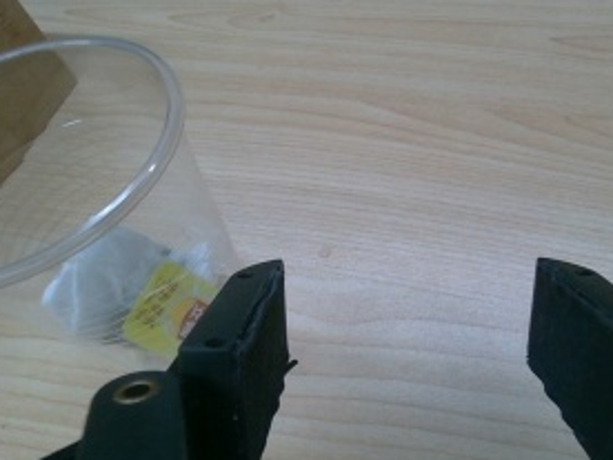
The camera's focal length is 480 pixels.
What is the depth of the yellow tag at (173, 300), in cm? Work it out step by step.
Physical size ≈ 2.7 cm
Edges: (144, 347), (190, 274)
Size in pixels = √((190 − 144)² + (347 − 274)²) = 86 px
Depth = focal length × physical size ÷ size in pixels = 480 × 2.7 ÷ 86 = 15.1 cm
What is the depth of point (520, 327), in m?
0.17
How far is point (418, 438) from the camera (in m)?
0.15
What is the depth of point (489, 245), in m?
0.18
